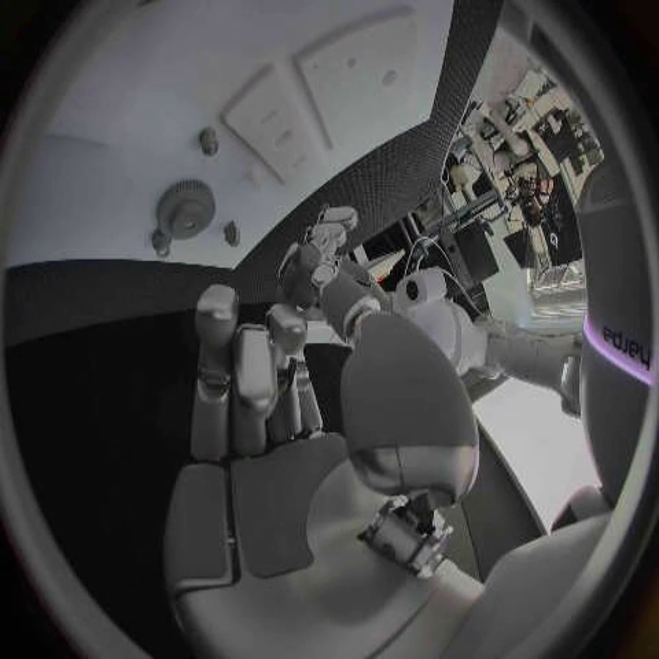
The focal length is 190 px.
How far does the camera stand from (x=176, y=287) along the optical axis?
244 millimetres

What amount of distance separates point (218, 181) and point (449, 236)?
1.257 meters

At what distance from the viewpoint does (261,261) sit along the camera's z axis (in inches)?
14.28

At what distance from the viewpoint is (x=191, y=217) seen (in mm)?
138

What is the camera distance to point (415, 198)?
0.459m

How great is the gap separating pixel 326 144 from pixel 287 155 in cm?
4.9

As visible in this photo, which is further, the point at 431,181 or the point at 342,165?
the point at 431,181

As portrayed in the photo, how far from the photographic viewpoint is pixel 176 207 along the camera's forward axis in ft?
0.401

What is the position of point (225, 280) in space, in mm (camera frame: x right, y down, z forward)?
(-197, -77, 335)

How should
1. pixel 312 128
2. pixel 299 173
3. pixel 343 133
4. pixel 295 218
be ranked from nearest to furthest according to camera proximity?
pixel 312 128 < pixel 343 133 < pixel 299 173 < pixel 295 218

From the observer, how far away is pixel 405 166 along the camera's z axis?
29.1 cm

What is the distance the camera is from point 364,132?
180 millimetres

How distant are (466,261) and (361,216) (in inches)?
36.70

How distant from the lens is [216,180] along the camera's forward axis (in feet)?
0.468

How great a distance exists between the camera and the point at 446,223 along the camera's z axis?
952mm

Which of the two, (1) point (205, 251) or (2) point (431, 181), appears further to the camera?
(2) point (431, 181)

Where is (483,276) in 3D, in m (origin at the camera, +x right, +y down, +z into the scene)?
(0.970, -0.256, 0.865)

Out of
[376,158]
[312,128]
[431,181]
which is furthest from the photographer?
[431,181]

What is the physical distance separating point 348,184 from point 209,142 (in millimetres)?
236

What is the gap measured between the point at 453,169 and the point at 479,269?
2.172 feet

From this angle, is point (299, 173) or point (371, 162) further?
point (371, 162)

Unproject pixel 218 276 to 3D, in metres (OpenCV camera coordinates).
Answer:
(-0.198, -0.079, 0.310)

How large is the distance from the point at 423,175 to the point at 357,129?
0.278m
